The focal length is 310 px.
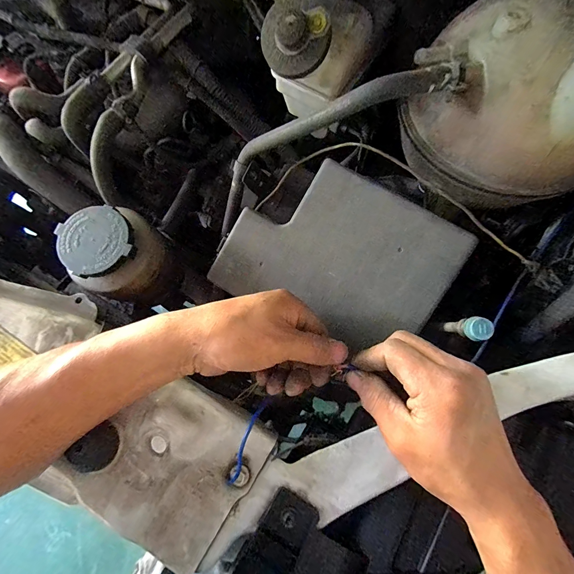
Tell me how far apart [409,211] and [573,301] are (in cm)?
17.3

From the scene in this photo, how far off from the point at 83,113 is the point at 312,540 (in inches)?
21.43

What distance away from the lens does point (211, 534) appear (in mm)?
254

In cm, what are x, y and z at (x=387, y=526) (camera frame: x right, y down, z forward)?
(8.5, 20.3, 26.2)

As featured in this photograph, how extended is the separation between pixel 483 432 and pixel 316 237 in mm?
200

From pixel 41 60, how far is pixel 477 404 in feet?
2.291

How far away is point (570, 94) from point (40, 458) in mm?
462

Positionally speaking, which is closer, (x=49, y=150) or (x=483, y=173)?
(x=483, y=173)

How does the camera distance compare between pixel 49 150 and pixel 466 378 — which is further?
pixel 49 150

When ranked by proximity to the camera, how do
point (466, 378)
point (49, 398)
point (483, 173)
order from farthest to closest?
point (483, 173) > point (49, 398) > point (466, 378)

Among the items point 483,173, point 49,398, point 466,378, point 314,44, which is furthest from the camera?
point 483,173

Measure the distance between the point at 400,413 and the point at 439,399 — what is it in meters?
0.033

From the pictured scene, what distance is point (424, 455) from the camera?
7.63 inches

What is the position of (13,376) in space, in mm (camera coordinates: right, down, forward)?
(-190, 62, 214)

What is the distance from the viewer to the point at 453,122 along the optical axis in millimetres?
256

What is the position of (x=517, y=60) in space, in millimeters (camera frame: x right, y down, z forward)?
(165, -162, 221)

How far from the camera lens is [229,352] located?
0.214 m

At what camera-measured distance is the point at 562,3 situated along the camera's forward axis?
210 mm

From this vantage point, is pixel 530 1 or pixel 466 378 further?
pixel 530 1

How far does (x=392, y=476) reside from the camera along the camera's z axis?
0.251 metres

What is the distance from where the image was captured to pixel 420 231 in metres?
0.287

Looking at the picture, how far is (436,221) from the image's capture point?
284 millimetres

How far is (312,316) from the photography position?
25.9 cm
